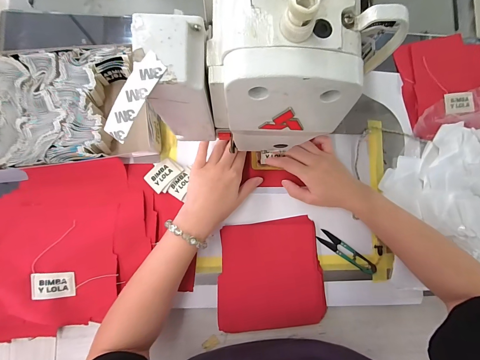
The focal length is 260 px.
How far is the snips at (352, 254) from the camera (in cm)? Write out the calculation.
Edge pixels: (318, 236), (373, 274)
Real size ≈ 10.8 cm
Size in pixels = √((373 - 318)² + (274 - 236)²) = 67 px
Depth = focal length × real size / size in pixels = 260 × 10.8 / 67 = 41.9 cm
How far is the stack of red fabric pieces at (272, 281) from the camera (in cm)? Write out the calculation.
Edge pixels: (271, 220), (271, 329)
Real size ≈ 16.6 cm
Size in pixels = 329 - 220 = 109 px
Depth = focal length × real size / size in pixels = 260 × 16.6 / 109 = 39.6 cm
